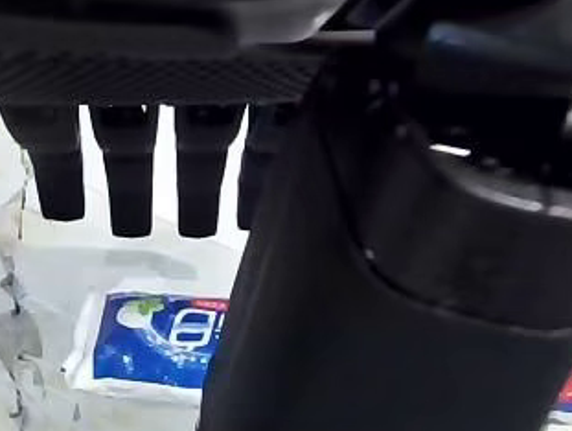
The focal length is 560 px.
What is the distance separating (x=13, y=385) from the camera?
25.9cm

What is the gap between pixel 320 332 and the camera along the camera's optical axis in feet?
0.20

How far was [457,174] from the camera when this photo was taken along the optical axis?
51 millimetres

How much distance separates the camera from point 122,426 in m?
0.24

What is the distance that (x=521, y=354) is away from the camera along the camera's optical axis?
5.8 centimetres

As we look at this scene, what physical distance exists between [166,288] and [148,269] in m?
0.02

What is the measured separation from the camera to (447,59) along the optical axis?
0.06 metres

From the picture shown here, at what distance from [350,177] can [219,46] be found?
0.02 metres

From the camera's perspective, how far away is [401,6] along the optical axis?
5.8 cm

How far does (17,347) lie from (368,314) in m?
0.23

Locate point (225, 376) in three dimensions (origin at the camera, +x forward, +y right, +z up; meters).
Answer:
(0.075, -0.008, -0.022)

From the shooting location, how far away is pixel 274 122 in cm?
10.8

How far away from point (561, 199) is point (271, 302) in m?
0.03

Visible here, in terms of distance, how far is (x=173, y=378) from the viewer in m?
0.21

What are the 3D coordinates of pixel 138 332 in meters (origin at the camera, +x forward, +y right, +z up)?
(0.216, -0.060, -0.047)

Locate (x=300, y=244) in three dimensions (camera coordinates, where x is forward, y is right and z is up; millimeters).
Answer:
(60, 1, -3)

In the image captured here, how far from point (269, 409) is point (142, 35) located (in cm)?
4.6

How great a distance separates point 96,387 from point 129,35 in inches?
7.26
